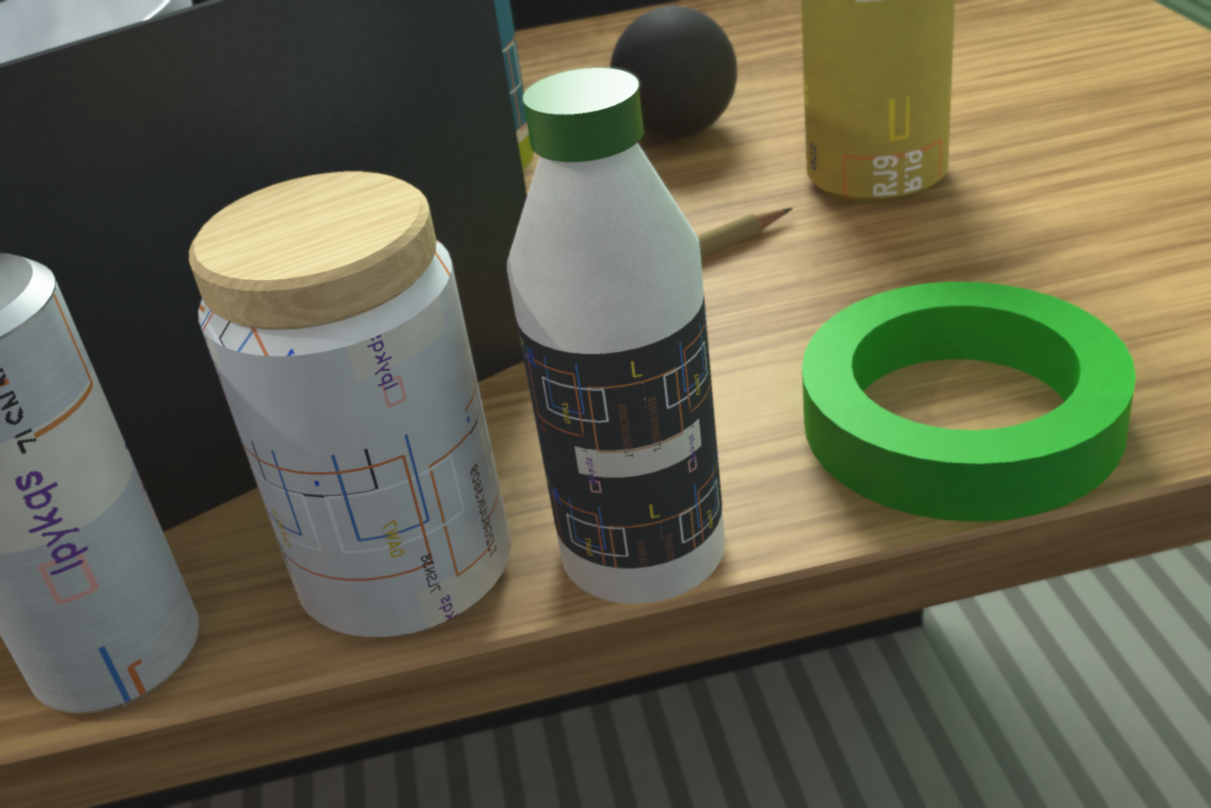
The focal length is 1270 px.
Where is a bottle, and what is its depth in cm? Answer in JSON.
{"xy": [615, 347], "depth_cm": 34.1}
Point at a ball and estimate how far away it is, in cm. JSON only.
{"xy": [677, 69], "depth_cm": 63.0}
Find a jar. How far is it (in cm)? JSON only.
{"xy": [355, 398], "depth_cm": 33.9}
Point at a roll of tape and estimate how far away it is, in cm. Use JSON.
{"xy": [968, 459], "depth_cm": 39.6}
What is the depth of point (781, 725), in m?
1.40
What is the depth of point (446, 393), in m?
0.36
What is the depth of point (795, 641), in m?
1.47
